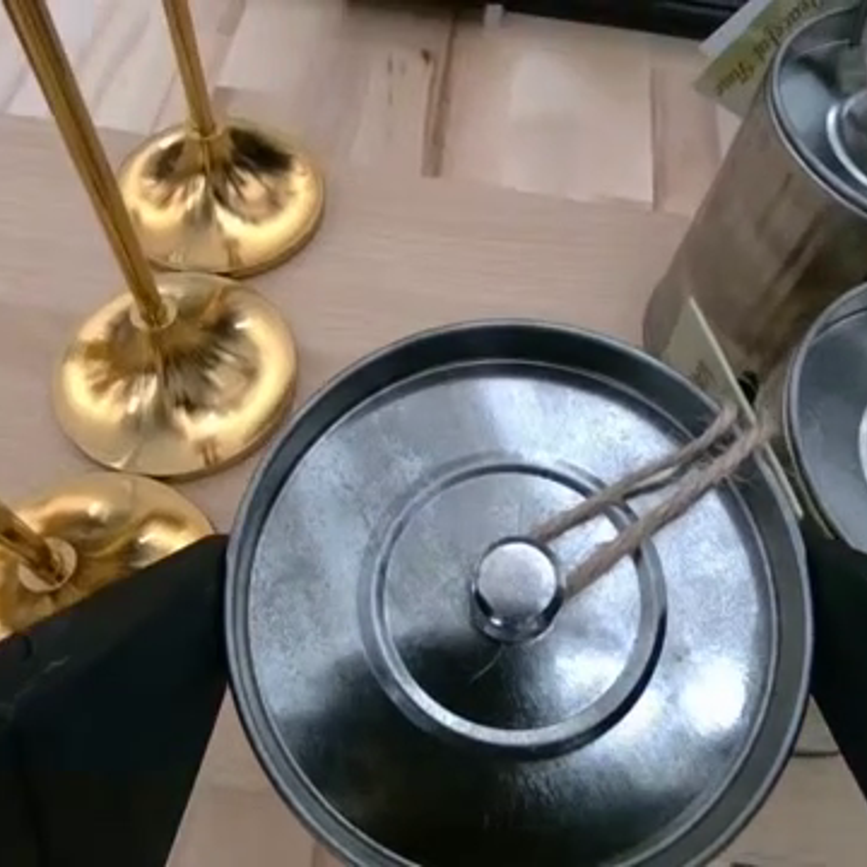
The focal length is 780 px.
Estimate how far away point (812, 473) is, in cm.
12.6
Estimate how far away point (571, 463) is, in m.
0.11
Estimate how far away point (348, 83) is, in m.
0.50
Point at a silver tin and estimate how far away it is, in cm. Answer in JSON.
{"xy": [470, 745], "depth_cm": 9.4}
